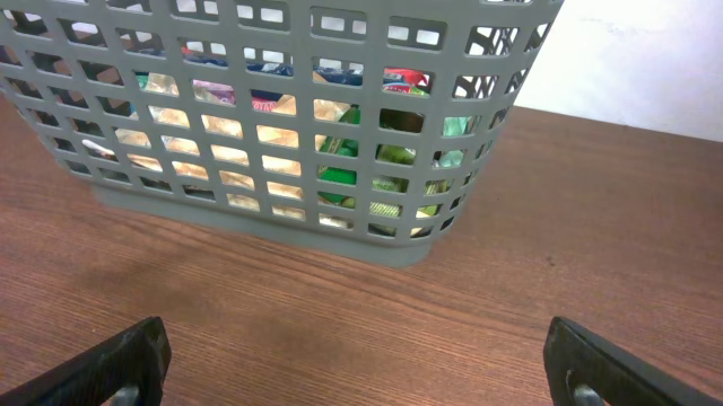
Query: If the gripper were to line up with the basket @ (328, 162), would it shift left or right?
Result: left
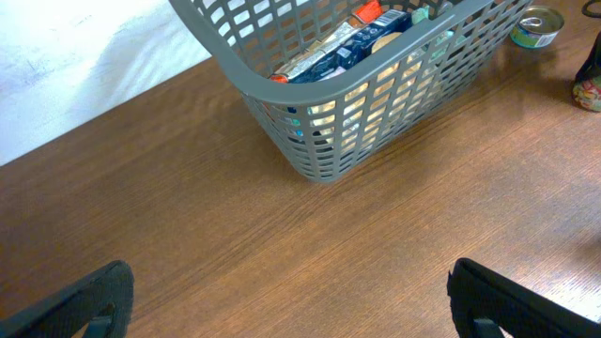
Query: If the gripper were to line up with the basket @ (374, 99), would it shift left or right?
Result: right
